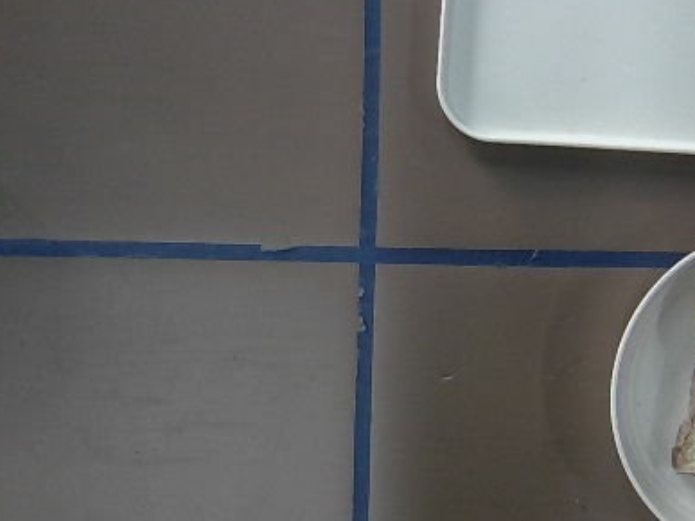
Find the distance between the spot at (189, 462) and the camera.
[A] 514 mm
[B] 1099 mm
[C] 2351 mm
[A] 514 mm
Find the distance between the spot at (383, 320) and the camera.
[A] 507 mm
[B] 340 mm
[A] 507 mm
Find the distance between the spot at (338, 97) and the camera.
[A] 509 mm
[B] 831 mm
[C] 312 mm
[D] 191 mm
[A] 509 mm
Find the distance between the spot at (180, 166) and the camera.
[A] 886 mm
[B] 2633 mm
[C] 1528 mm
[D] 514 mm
[D] 514 mm
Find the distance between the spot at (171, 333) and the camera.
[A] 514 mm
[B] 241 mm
[A] 514 mm
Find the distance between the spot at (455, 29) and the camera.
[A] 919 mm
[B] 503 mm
[B] 503 mm
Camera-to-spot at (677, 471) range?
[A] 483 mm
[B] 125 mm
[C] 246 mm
[A] 483 mm
